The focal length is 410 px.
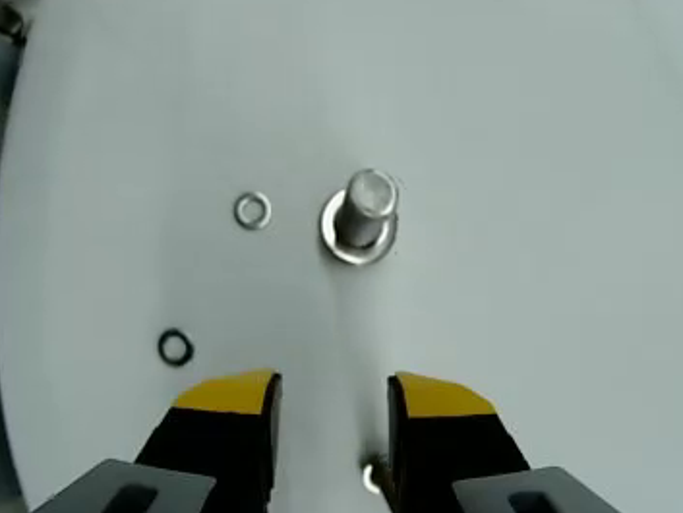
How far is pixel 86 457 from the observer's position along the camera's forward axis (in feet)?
0.573

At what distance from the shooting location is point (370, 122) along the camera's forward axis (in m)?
0.218

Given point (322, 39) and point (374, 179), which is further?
point (322, 39)

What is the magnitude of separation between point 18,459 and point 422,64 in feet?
1.150

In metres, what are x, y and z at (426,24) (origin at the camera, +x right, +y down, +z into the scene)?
(0.058, -0.150, 0.234)

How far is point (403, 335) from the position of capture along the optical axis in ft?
0.657

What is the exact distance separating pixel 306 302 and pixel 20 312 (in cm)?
16.8

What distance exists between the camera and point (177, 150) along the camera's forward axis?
0.679 ft

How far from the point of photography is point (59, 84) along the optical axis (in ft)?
0.681

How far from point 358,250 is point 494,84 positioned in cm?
14.3

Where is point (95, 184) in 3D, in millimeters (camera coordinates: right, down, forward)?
(-138, -37, 200)

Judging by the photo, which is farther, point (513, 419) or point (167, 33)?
point (167, 33)

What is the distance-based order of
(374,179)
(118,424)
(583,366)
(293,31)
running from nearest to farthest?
(374,179) < (118,424) < (583,366) < (293,31)

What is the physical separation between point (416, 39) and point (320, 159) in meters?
0.106

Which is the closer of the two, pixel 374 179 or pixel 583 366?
pixel 374 179

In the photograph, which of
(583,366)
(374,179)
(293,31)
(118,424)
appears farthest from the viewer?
(293,31)

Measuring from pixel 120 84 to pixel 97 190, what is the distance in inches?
2.78

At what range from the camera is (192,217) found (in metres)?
0.201

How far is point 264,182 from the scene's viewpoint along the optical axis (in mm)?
208

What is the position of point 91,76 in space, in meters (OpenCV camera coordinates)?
(-0.161, -0.111, 0.210)

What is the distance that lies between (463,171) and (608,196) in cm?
10.6

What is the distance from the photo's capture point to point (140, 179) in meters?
0.203

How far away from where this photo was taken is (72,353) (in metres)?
0.184
